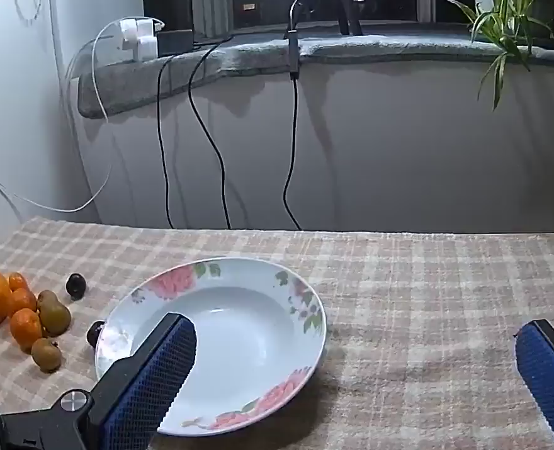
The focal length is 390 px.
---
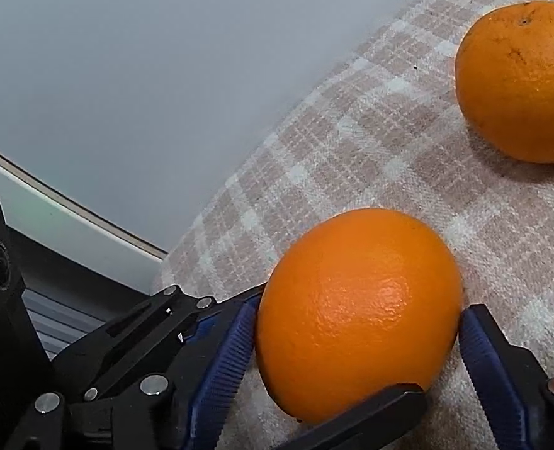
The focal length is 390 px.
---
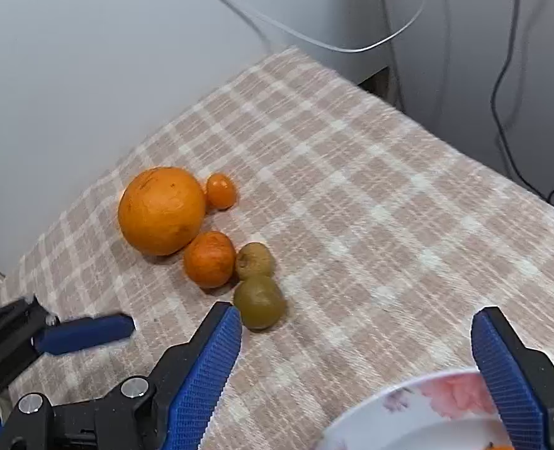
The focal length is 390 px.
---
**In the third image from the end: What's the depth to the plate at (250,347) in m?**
Maybe 0.294m.

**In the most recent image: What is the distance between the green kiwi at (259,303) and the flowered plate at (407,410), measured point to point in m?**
Roughly 0.109m.

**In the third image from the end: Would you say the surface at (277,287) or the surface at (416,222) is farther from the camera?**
Looks like the surface at (416,222).

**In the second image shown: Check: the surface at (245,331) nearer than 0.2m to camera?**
yes

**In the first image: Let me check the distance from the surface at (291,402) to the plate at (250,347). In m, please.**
Around 0.060m, point to point.

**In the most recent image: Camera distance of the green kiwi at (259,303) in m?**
About 0.235m from the camera.

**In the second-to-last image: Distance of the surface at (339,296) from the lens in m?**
Roughly 0.100m.

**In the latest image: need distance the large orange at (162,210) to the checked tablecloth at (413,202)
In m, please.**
Around 0.180m.

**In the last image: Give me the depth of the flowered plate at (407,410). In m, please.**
Maybe 0.165m.

